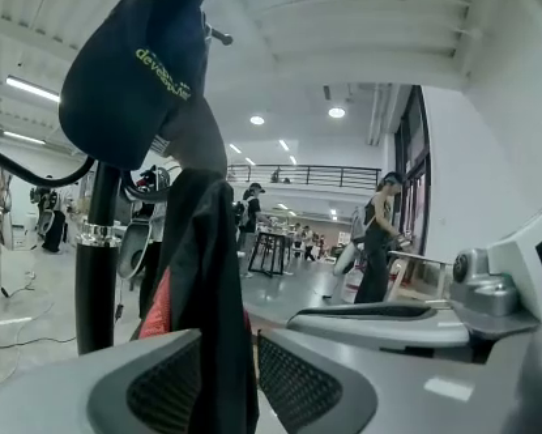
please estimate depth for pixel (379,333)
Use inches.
Pixel (379,333) is at a depth of 3.5 inches.
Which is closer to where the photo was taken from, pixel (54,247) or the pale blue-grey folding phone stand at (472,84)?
I can't tell, because I don't see any pale blue-grey folding phone stand.
